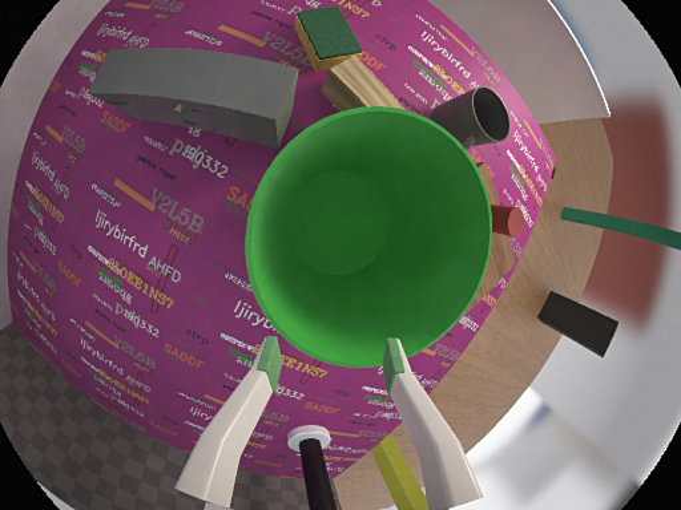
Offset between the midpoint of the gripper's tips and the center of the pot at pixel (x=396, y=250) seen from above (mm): 73 millimetres
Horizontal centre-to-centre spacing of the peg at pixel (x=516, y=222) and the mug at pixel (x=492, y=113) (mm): 166 millimetres
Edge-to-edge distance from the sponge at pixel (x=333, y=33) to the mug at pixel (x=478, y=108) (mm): 136 millimetres
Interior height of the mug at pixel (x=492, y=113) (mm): 89 millimetres
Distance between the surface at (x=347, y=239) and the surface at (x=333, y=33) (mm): 278 millimetres
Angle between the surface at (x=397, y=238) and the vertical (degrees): 20°
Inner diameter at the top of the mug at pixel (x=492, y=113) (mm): 74 millimetres
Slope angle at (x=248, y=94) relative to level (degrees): 0°
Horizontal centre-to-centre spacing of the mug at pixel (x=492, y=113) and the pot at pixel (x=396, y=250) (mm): 237 millimetres
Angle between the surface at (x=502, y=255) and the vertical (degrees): 90°
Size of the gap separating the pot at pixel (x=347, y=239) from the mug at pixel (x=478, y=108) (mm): 74 millimetres
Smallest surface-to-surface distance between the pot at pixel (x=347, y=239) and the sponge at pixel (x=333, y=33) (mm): 124 millimetres
